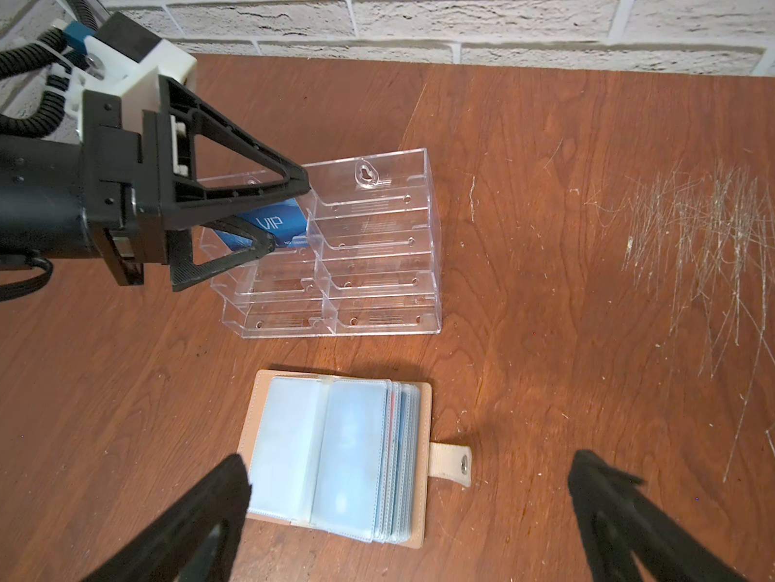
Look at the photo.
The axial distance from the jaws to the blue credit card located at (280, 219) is 17.6 centimeters.
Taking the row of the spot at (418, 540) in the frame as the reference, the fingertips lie above it.
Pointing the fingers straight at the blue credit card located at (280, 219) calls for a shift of 10.0 centimeters left and 2.0 centimeters up.
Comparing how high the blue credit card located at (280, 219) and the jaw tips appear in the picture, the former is higher.
